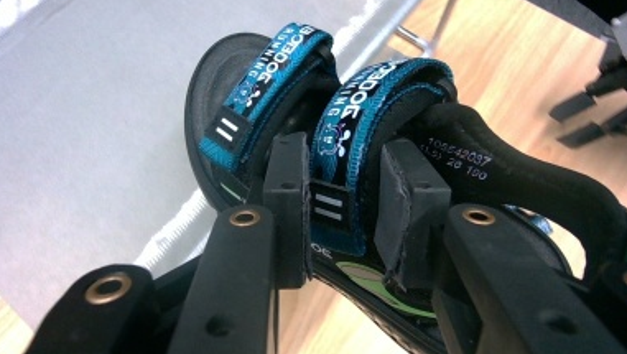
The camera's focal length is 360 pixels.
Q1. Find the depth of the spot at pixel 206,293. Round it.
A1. 6 centimetres

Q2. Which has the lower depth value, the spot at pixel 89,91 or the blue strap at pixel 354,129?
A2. the blue strap at pixel 354,129

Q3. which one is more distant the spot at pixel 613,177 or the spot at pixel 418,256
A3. the spot at pixel 613,177

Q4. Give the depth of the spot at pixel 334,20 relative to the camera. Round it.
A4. 27 centimetres

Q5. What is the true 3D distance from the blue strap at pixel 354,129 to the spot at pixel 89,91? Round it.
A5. 24 centimetres

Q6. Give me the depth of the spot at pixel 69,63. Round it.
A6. 27 centimetres

